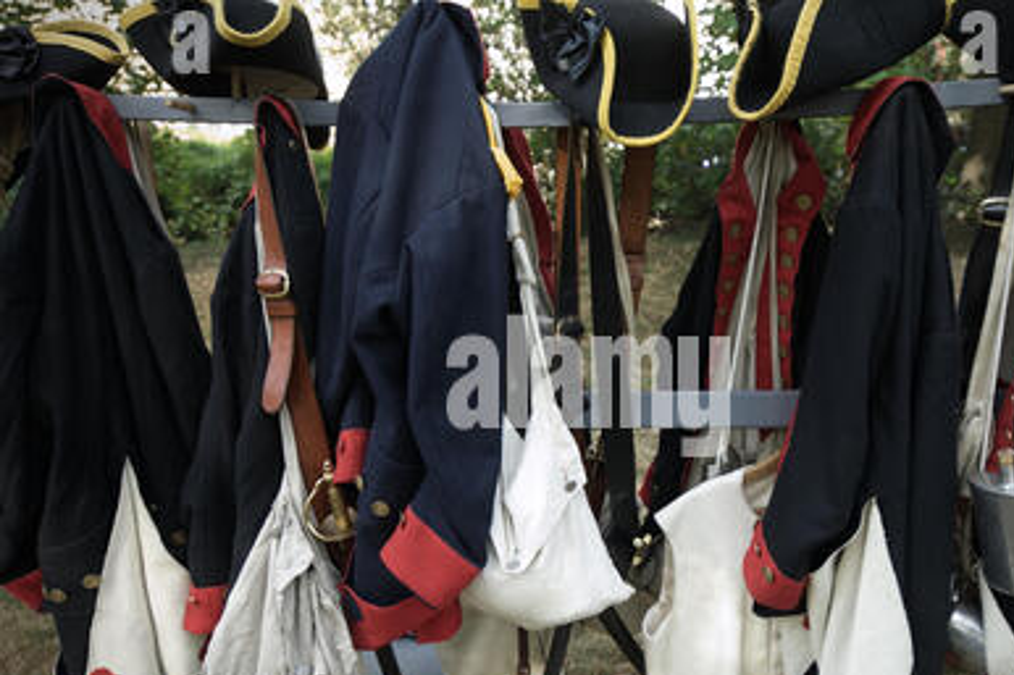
the red cuff on coat located at (x=400, y=621) camera distance (meters):
1.3
measured distance the white shoulder bag located at (x=539, y=497) to the red cuff on coat located at (x=400, y=621) (meters):
0.3
camera range to the white shoulder bag located at (x=539, y=497) (meters):
1.2
object length the white shoulder bag located at (x=539, y=497) (meters):
0.7
